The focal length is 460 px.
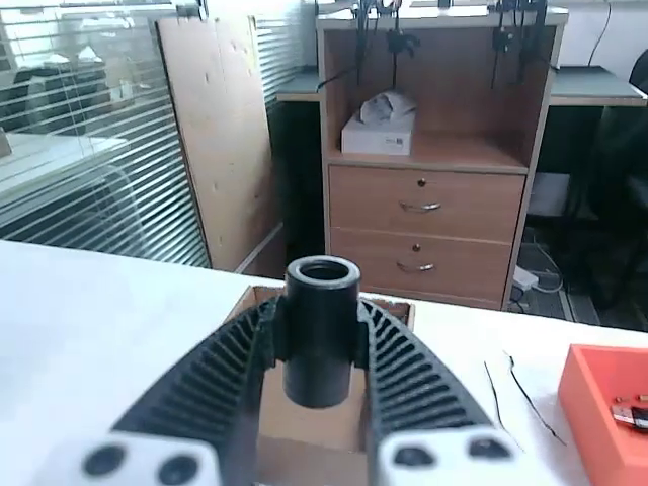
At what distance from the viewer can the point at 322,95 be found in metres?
1.062

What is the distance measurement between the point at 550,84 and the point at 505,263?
425mm

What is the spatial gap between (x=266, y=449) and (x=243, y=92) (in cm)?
118.3

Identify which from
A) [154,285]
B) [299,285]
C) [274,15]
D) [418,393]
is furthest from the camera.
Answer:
[274,15]

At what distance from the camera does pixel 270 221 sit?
152.0 cm

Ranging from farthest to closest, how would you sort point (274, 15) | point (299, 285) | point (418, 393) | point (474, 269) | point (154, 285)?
point (274, 15) → point (474, 269) → point (154, 285) → point (299, 285) → point (418, 393)

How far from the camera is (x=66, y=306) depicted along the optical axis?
48.1cm

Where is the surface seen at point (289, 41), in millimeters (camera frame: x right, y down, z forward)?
(-154, -708, 1604)

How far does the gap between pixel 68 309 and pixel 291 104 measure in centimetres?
126.8

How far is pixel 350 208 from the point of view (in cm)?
119.0

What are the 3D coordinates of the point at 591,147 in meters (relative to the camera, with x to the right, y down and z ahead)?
(0.888, -0.328, 1.571)

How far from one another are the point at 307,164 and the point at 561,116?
92.9cm

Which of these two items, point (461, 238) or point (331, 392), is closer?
point (331, 392)

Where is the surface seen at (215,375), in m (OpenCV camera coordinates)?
(-0.026, 0.029, 0.101)

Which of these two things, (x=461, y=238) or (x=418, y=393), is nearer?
(x=418, y=393)

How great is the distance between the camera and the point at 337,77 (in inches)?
42.50

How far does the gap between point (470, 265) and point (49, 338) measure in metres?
0.960

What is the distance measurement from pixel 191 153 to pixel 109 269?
62.1 cm

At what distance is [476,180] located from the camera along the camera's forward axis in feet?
3.503

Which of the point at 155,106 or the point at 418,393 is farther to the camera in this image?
the point at 155,106

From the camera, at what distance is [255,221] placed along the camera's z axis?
1.420m

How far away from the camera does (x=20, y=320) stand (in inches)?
18.19

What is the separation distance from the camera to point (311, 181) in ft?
6.079
